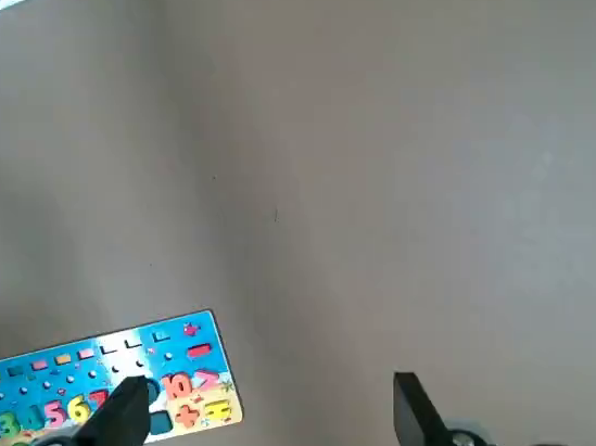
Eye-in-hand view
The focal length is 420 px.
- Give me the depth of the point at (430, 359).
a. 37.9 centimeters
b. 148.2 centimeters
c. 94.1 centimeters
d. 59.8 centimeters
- d. 59.8 centimeters
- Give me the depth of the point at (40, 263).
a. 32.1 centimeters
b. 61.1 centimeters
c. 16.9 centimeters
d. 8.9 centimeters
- b. 61.1 centimeters
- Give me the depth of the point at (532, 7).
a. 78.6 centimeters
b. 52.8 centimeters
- b. 52.8 centimeters
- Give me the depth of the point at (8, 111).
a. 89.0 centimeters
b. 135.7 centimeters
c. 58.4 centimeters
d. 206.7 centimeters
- c. 58.4 centimeters
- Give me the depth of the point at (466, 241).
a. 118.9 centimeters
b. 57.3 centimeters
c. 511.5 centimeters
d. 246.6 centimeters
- b. 57.3 centimeters
